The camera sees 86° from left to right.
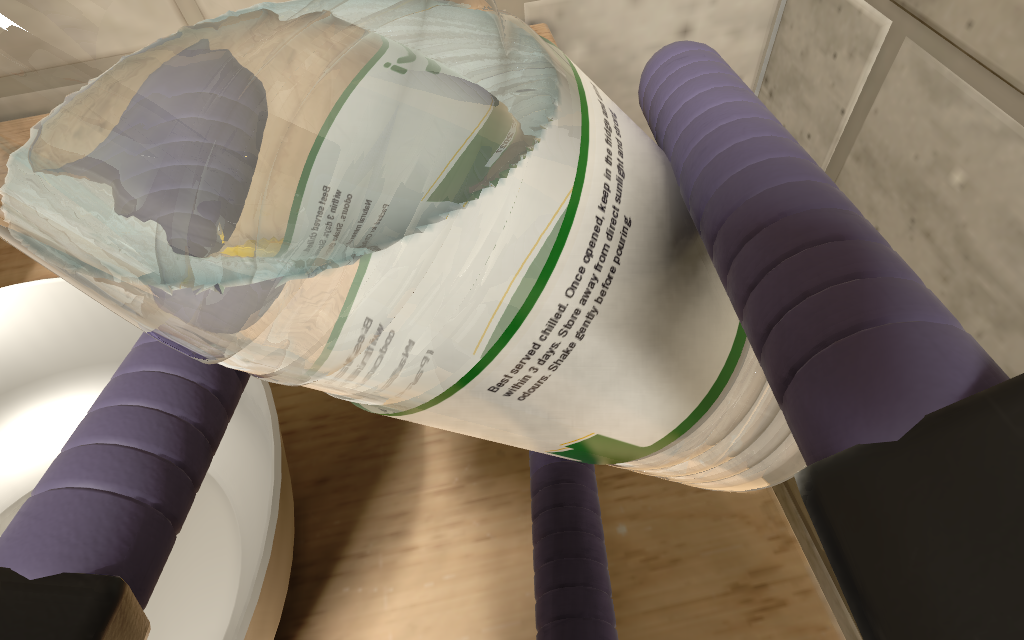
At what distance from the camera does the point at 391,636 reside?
18.4 cm

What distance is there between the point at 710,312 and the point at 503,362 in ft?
0.125

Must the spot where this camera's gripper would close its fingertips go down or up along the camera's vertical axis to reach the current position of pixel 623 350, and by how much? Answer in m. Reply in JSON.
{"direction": "down", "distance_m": 0.028}

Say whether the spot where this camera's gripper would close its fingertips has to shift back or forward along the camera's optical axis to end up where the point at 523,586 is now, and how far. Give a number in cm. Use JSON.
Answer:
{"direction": "forward", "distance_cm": 5.0}

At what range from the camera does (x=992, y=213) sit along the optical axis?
311mm

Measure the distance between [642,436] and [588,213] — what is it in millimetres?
45

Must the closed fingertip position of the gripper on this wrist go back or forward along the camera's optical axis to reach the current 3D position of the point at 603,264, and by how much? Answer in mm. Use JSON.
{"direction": "back", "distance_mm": 70}

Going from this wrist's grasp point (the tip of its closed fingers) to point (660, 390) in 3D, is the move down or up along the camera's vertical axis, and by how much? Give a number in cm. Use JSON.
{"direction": "down", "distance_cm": 3.5}

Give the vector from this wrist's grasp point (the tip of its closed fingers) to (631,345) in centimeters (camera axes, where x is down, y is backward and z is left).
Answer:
(2.8, 6.2, -1.9)

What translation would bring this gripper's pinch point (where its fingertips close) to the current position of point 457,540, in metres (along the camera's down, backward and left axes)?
(0.105, -0.061, 0.018)

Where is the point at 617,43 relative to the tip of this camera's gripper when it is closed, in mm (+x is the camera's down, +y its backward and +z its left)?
(-206, -316, -90)

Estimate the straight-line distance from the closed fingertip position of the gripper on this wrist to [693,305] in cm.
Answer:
6.7

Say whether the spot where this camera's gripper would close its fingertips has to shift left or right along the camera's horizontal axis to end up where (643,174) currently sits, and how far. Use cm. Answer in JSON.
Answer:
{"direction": "right", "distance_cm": 2.0}

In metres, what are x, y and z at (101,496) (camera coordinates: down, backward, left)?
(0.020, -0.063, 0.047)

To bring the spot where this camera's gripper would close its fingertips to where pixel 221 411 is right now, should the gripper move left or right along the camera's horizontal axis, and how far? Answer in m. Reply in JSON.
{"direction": "left", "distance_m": 0.041}

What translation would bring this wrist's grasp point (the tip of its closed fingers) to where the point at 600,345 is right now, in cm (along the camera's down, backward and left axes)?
(2.7, 6.5, -1.4)

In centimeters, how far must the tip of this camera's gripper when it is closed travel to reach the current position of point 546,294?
7.7

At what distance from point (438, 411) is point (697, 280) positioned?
0.043 m

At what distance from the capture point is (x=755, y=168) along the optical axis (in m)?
0.067

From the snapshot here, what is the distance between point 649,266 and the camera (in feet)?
0.246
